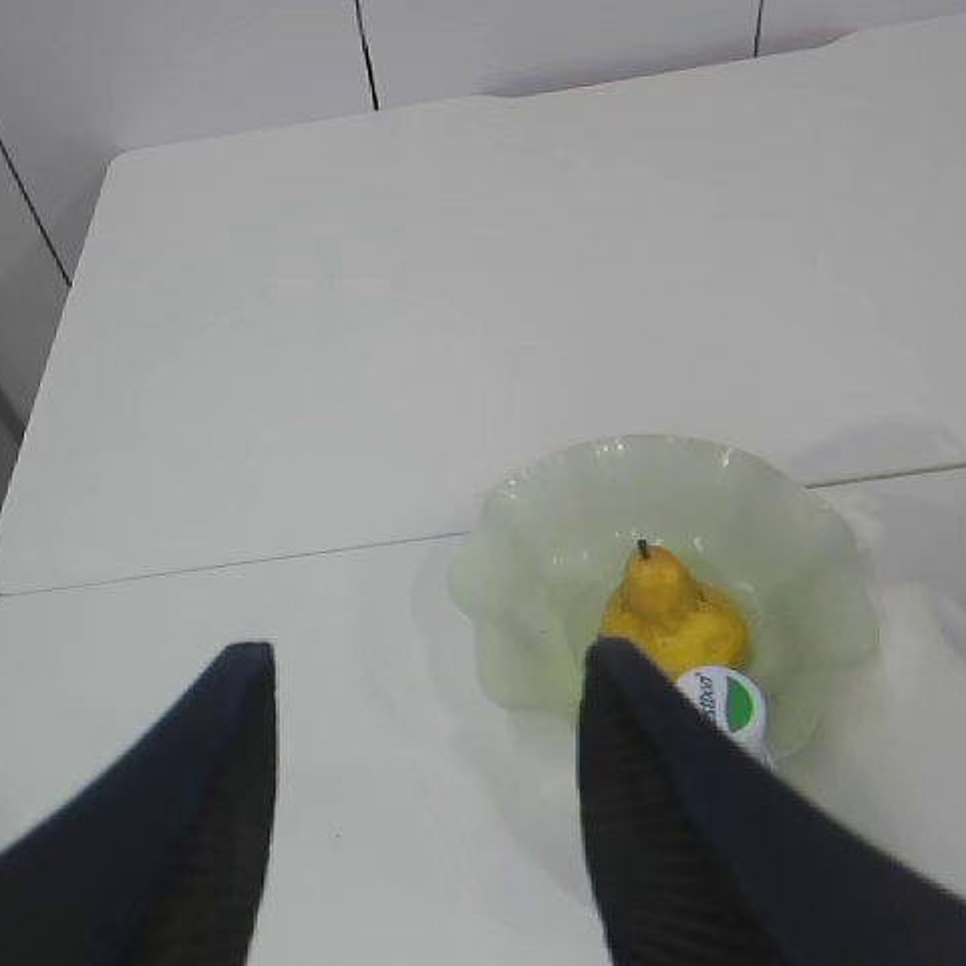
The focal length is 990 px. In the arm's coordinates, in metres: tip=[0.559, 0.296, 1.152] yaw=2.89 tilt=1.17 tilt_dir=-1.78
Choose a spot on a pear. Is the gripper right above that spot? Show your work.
Pear: pixel (657, 606)
Where the gripper would land: below the image
Error right in the image ≈ 0.089 m
Error up in the image ≈ 0.237 m
Image right, in the arm's axes = (cos(yaw), sin(yaw)) = (cos(2.89), sin(2.89)) = (-0.969, 0.249)
Image up, in the arm's axes = (-sin(yaw), cos(yaw)) = (-0.249, -0.969)
Move = error right * image right + error up * image up = 0.089 * (-0.969, 0.249) + 0.237 * (-0.249, -0.969) = (-0.145, -0.207) m
New position = tip + move = (0.559, 0.296) + (-0.145, -0.207) = (0.414, 0.089) m
Distance to move = sqrt((-0.145)^2 + (-0.207)^2) = 0.253 m
Lined up (within 0.02 m)? 0.253 >= 0.02, so no
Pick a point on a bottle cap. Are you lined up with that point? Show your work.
Bottle cap: pixel (725, 703)
Where the gripper would land: below the image
Error right in the image ≈ 0.084 m
Error up in the image ≈ 0.119 m
Image right, in the arm's axes = (cos(yaw), sin(yaw)) = (cos(2.89), sin(2.89)) = (-0.969, 0.249)
Image up, in the arm's axes = (-sin(yaw), cos(yaw)) = (-0.249, -0.969)
Move = error right * image right + error up * image up = 0.084 * (-0.969, 0.249) + 0.119 * (-0.249, -0.969) = (-0.111, -0.094) m
New position = tip + move = (0.559, 0.296) + (-0.111, -0.094) = (0.448, 0.202) m
Distance to move = sqrt((-0.111)^2 + (-0.094)^2) = 0.145 m
Lined up (within 0.02 m)? 0.145 >= 0.02, so no
